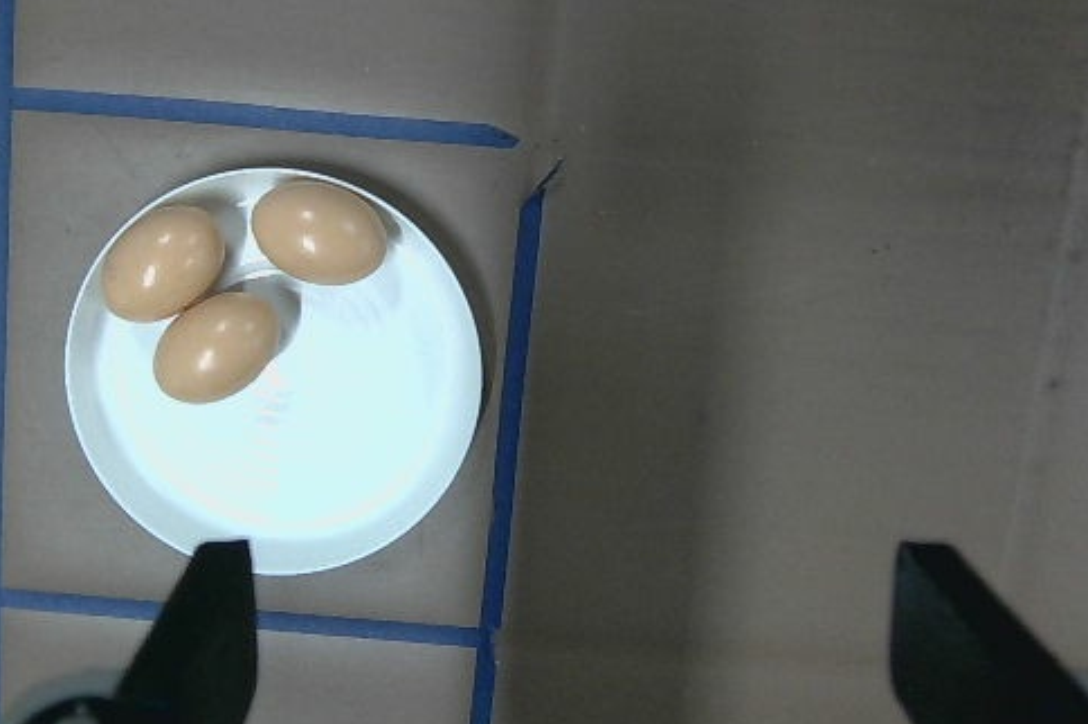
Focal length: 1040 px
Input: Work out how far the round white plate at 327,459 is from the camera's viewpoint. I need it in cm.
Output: About 47.6 centimeters.
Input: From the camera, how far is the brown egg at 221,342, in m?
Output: About 0.431 meters.
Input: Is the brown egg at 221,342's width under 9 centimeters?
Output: Yes.
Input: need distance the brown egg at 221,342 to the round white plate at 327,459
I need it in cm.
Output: About 8.3 centimeters.
